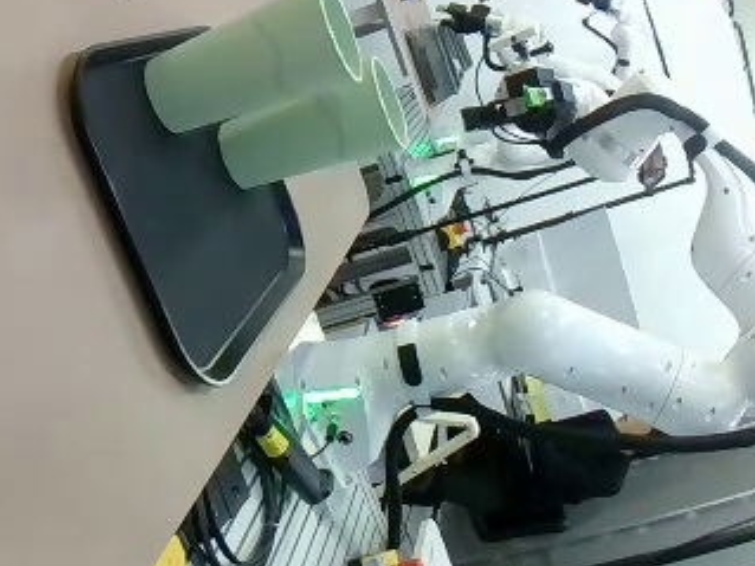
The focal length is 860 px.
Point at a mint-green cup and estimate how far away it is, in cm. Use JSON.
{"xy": [292, 48], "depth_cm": 60.3}
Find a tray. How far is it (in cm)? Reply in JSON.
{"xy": [214, 249], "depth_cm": 70.3}
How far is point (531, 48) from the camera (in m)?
1.10
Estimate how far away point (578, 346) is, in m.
1.02
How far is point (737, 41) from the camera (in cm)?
345.7
